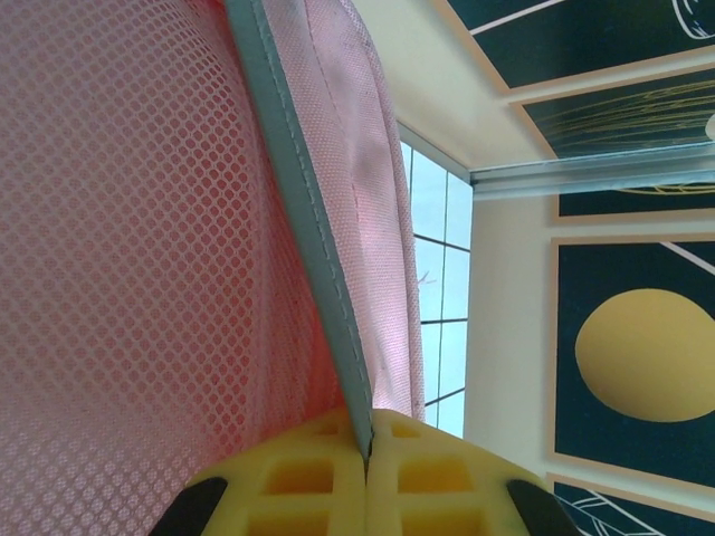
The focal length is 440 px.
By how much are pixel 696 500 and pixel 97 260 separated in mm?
734

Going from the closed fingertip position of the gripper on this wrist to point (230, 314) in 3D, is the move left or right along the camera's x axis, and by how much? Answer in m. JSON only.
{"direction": "left", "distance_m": 0.031}

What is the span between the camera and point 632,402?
0.599 meters

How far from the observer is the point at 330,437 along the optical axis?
0.077 metres

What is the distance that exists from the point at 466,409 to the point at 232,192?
63.0cm

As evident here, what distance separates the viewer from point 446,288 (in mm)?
584

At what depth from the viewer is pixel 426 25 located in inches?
12.73

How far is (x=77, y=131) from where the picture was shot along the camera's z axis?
89 millimetres

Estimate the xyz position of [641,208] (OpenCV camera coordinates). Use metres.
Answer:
(0.396, -0.086, 0.605)

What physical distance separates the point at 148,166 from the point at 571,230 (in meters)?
0.668

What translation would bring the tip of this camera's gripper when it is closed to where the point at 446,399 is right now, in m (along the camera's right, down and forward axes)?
(0.120, 0.138, 0.496)

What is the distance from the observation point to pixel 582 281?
64.2 cm

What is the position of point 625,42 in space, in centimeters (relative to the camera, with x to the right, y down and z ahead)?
(21.0, -17.8, 34.1)

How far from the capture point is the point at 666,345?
58.2cm

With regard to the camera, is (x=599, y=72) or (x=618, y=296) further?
(x=618, y=296)

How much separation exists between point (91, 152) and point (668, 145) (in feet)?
2.195

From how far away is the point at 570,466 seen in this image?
0.635 metres

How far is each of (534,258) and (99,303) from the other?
0.676 meters

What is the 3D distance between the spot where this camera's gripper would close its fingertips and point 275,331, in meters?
0.033

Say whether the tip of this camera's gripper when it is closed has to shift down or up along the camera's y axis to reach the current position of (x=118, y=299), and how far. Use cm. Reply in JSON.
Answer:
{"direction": "up", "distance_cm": 2.8}

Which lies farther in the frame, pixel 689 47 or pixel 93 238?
pixel 689 47

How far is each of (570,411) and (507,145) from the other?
0.391 m

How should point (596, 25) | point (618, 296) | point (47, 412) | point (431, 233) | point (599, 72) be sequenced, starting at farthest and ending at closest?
point (618, 296)
point (431, 233)
point (599, 72)
point (596, 25)
point (47, 412)

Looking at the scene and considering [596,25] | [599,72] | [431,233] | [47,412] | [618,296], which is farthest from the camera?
[618,296]

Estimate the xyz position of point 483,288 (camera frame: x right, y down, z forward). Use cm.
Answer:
(20.7, 2.9, 71.4)

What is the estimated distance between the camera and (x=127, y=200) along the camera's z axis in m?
0.094

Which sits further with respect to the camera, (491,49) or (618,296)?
(618,296)
